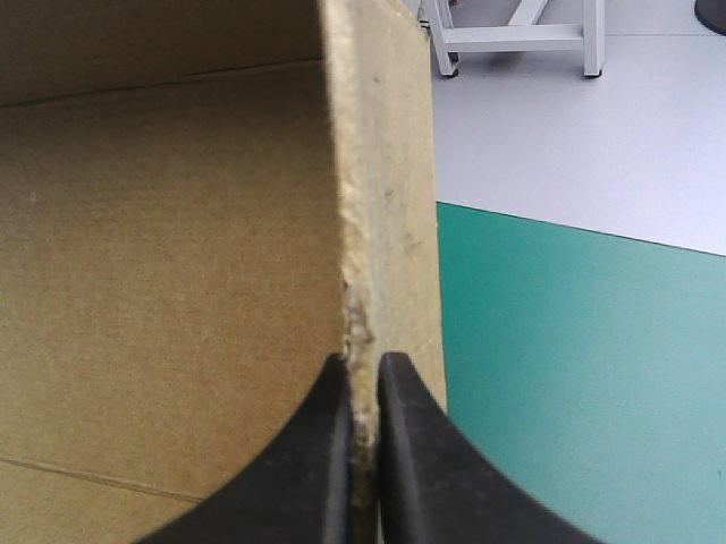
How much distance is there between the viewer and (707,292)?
1.776ft

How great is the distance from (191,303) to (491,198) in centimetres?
187.5

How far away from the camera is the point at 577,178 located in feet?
6.398

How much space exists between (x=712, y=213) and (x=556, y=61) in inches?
40.26

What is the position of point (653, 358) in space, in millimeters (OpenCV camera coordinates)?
(266, 103, 516)

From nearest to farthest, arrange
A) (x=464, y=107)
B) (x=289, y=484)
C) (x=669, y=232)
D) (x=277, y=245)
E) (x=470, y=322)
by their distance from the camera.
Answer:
(x=289, y=484)
(x=277, y=245)
(x=470, y=322)
(x=669, y=232)
(x=464, y=107)

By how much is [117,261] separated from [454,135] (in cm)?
216.7

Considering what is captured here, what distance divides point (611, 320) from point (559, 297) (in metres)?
0.055

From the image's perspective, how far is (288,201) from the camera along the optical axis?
210 millimetres

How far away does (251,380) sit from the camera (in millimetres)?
223

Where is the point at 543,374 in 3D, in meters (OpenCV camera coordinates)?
(0.174, 0.123, 0.538)

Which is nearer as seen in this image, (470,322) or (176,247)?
(176,247)

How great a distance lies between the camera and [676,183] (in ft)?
5.919

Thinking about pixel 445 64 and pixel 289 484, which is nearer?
pixel 289 484

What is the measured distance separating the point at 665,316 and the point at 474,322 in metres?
0.179

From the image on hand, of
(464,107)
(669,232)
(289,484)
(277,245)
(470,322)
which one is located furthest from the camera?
(464,107)

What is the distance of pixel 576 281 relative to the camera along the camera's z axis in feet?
1.946

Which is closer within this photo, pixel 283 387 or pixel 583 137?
pixel 283 387

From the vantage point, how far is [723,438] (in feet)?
1.498

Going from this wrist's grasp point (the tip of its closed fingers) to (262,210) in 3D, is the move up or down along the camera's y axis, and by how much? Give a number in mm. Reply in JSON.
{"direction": "up", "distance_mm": 46}

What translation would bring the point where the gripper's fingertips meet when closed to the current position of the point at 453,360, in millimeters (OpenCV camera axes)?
(92, 87, 454)

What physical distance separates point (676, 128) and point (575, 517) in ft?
6.147

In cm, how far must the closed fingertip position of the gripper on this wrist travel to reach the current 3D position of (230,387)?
11.9

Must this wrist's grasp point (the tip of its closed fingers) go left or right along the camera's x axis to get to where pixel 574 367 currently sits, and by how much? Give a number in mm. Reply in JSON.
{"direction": "right", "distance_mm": 199}

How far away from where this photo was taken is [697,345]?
51.2 cm

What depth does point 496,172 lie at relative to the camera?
2.086 meters

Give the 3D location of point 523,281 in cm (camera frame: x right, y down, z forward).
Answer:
(17.7, 3.9, 61.4)
